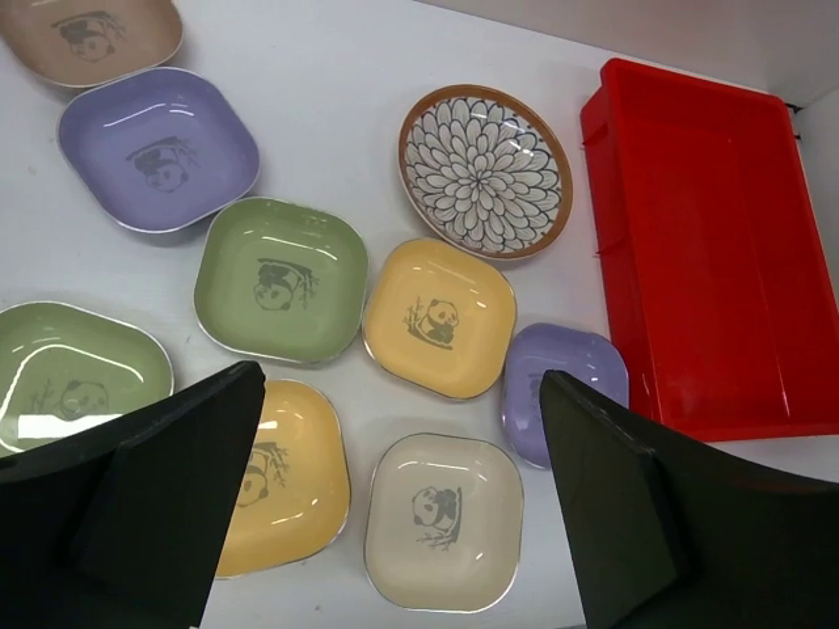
(1) which way does the lavender plate @ (161, 150) move in the image to get to the yellow plate @ (441, 308), up or down?
Solution: down
(2) Which way across the photo must the yellow plate @ (441, 308) be dragged so that it reaches the lavender plate @ (161, 150)? Answer right or left.
Solution: left
